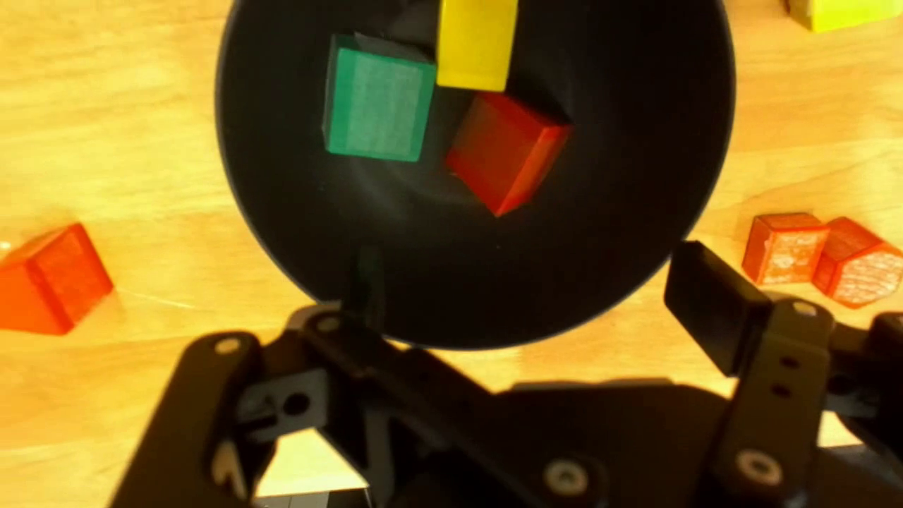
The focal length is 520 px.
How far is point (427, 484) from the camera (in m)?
0.073
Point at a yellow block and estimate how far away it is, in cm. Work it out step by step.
Location: (477, 42)
Endpoints: (438, 38), (511, 47)
Size in the image = sqrt((511 - 438)**2 + (47 - 38)**2) = 74 px
Actual size ~ 2.7 cm
Distance = focal length * actual size / size in the image = 520 * 2.7 / 74 = 19.0 cm
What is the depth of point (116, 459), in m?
0.331
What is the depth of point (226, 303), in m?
0.277
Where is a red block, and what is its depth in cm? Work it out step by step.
Location: (505, 152)
Endpoints: (480, 200), (527, 106)
Size in the image = sqrt((527 - 480)**2 + (200 - 106)**2) = 105 px
Actual size ~ 4.4 cm
Distance = focal length * actual size / size in the image = 520 * 4.4 / 105 = 21.8 cm
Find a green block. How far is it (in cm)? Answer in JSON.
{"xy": [381, 102], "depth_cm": 19.5}
